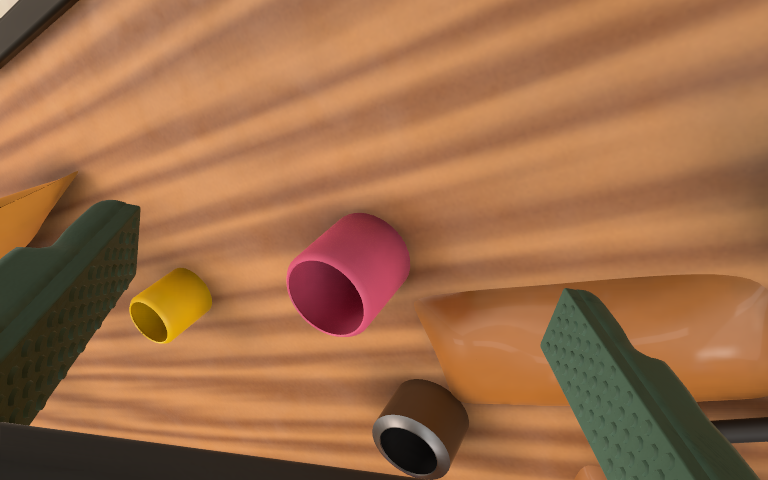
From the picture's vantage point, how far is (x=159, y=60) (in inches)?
20.35

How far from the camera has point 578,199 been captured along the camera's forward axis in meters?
0.40

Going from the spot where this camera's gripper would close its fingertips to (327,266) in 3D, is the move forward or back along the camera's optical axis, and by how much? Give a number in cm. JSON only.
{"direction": "forward", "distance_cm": 36.7}

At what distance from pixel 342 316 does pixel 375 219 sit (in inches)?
3.49

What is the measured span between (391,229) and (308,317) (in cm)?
10.2

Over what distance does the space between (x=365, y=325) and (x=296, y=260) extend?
0.07 m

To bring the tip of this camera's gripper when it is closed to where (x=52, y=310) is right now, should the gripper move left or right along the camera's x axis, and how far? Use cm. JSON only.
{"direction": "left", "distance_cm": 5.0}

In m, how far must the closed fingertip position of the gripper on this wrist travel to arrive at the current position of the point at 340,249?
0.29

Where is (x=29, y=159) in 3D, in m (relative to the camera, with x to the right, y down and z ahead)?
(-0.428, -0.097, 0.693)

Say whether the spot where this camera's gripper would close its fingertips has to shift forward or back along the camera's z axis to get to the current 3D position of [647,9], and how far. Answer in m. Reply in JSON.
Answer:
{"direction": "forward", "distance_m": 0.173}

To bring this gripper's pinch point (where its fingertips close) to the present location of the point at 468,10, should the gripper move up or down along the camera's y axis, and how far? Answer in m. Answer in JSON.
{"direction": "up", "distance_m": 0.159}

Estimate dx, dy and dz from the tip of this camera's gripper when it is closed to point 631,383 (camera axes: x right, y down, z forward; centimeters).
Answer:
(5.9, 1.9, -3.3)

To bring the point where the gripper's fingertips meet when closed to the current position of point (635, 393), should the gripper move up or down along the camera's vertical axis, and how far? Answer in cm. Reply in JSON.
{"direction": "down", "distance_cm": 2.0}

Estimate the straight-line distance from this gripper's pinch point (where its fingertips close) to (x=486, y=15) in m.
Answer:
0.28

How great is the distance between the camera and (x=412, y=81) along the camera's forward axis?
1.354 ft

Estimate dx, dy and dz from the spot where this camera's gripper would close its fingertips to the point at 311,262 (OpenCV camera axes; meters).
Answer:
(-0.055, 0.009, 0.344)

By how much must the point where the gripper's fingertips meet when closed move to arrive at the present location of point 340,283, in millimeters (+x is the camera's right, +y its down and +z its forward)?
(-32, 29, 371)

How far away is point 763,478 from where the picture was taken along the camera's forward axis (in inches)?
17.11

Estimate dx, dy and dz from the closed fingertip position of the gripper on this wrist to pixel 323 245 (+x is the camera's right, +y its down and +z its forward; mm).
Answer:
(-40, -6, 296)

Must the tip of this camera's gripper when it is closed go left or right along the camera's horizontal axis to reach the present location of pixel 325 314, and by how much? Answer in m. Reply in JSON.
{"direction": "left", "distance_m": 0.043}
